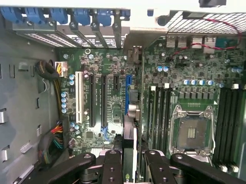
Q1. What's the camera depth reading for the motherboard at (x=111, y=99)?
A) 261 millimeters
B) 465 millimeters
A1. A)

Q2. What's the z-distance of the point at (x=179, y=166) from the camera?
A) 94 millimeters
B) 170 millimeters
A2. A)

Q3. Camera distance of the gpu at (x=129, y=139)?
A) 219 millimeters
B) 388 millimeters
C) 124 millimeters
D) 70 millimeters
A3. C)

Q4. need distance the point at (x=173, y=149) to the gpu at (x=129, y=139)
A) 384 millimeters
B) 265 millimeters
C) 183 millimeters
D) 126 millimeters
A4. C)

